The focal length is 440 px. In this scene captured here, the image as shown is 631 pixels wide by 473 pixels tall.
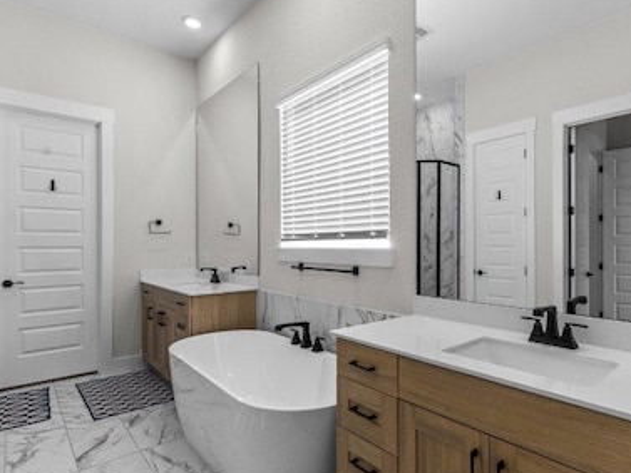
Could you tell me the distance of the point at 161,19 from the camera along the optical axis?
3.80 meters

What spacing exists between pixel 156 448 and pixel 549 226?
2.43m

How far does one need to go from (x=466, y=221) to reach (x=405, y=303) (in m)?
0.52

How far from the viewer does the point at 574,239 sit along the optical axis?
1.44m

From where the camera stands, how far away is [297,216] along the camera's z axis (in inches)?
117

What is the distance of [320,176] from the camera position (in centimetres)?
276

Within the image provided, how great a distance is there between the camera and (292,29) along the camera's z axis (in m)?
3.00

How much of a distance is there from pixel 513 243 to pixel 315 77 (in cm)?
165

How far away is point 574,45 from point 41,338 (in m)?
4.20

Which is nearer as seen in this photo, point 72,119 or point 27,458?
point 27,458

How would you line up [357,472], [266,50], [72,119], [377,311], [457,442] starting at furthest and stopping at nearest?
[72,119] > [266,50] > [377,311] > [357,472] > [457,442]

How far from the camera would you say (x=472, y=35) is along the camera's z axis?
5.90 ft

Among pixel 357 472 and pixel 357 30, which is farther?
pixel 357 30

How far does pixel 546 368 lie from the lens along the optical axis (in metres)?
1.40

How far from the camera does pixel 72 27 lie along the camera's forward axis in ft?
12.9

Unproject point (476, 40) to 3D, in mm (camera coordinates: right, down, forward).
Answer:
(690, -830, 1787)

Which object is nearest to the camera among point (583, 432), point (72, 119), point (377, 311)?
point (583, 432)

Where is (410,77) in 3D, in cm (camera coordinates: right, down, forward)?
(47, -76, 205)

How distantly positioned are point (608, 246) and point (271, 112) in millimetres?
2463

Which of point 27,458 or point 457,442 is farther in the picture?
point 27,458

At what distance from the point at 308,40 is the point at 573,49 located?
1.76 meters

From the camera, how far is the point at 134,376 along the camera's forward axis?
3.98m

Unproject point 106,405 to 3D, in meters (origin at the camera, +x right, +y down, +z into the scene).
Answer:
(-1.47, 1.22, 3.32)
